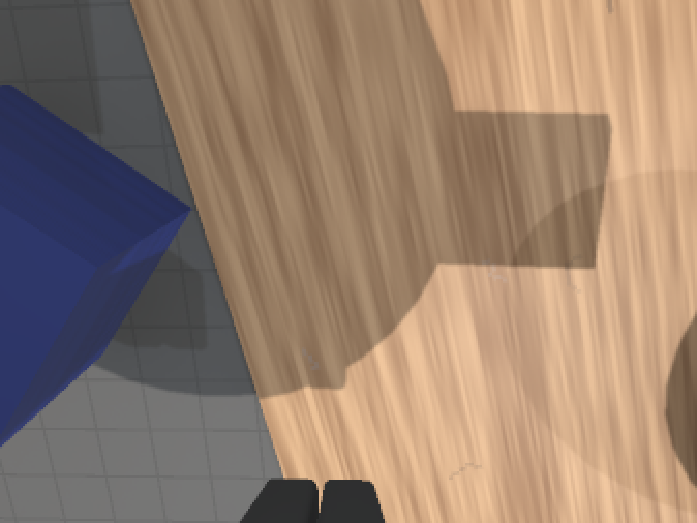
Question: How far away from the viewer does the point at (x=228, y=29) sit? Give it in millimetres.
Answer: 105 mm

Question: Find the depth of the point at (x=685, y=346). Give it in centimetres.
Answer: 11.1 cm

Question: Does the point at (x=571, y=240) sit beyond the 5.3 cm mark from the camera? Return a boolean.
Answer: true

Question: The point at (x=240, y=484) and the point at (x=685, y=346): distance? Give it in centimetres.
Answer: 8.8 cm

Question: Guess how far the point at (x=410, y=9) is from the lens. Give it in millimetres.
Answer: 101 mm

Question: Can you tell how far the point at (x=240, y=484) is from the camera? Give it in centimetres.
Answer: 13.1 cm

